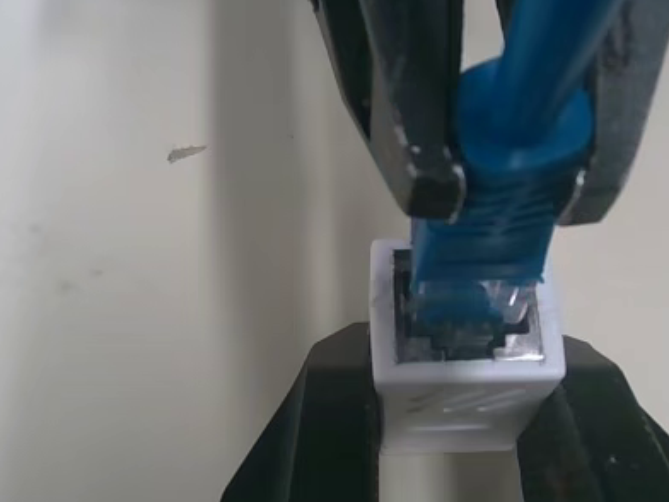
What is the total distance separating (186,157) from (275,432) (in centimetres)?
7.7

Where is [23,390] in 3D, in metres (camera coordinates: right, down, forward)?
(-0.049, 0.022, 0.108)

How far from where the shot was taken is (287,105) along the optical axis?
14.3cm

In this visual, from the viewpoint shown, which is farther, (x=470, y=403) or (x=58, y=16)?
(x=58, y=16)

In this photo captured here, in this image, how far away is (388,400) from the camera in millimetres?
77

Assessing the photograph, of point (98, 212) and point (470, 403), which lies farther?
point (98, 212)

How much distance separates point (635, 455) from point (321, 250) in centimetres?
7.0

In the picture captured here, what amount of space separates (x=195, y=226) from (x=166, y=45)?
0.05m

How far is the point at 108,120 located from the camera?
0.456 ft

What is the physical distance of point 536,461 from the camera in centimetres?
7.9

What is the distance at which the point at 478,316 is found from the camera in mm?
69

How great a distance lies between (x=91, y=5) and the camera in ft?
0.52

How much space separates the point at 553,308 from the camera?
0.245 ft

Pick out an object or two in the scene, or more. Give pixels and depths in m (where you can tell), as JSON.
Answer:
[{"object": "pale bench", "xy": [46, 297], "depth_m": 0.117}, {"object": "coupler", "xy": [461, 367], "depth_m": 0.071}, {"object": "cable", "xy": [535, 127]}]

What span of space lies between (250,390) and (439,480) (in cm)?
3.3

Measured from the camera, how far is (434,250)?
62mm

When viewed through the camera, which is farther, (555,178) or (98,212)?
(98,212)

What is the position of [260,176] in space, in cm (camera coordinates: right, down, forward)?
(-1.4, -1.4, 13.2)
